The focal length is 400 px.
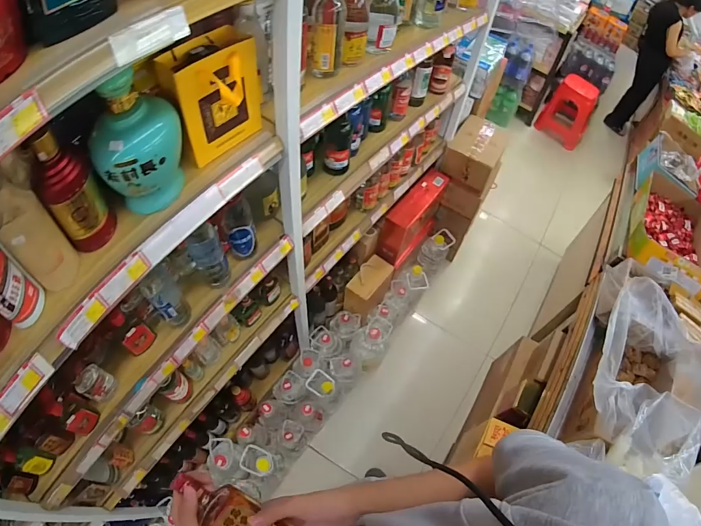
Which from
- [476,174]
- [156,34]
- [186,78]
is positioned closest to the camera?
[156,34]

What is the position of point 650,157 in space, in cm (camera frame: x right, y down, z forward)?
(116.3, -40.1, 121.0)

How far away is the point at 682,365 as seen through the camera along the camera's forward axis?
0.76 meters

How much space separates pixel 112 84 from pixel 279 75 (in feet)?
0.84

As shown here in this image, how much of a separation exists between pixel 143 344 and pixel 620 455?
1.07 m

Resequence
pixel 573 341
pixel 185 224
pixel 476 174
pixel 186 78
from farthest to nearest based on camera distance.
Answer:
pixel 476 174, pixel 573 341, pixel 185 224, pixel 186 78

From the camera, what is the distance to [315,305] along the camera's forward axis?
5.019 feet

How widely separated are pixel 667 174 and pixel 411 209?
101.2 centimetres

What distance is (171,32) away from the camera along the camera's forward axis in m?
0.35

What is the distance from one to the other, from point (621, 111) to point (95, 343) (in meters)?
3.70

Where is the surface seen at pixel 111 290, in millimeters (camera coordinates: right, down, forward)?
(-344, 44, 505)

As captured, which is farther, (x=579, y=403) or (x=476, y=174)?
(x=476, y=174)

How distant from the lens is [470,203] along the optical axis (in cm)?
170.9

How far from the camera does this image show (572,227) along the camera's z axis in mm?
2135

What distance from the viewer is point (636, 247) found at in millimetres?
988

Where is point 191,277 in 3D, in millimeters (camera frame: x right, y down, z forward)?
(-348, 36, 834)

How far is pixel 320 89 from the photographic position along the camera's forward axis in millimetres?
734

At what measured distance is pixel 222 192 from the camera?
0.61 meters

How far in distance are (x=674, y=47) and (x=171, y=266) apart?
3233 millimetres

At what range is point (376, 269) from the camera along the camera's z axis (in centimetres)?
158.0

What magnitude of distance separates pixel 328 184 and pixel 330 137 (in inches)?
5.30

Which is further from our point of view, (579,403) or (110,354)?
(579,403)

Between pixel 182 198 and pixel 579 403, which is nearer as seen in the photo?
pixel 182 198
